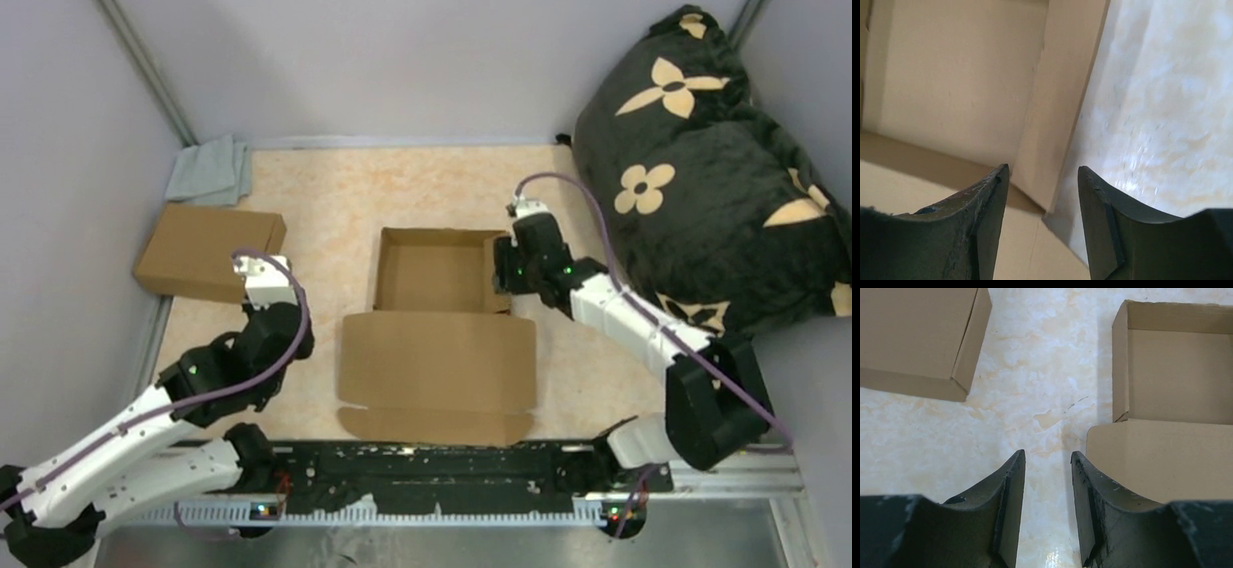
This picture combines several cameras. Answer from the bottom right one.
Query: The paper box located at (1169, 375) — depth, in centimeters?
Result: about 38.0 cm
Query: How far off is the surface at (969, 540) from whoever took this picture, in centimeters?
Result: about 5.6 cm
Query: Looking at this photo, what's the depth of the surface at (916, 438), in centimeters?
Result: about 35.7 cm
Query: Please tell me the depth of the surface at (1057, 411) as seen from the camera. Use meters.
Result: about 0.366 m
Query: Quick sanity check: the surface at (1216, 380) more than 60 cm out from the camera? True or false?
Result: false
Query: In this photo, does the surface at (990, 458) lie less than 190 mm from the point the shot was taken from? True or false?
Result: false
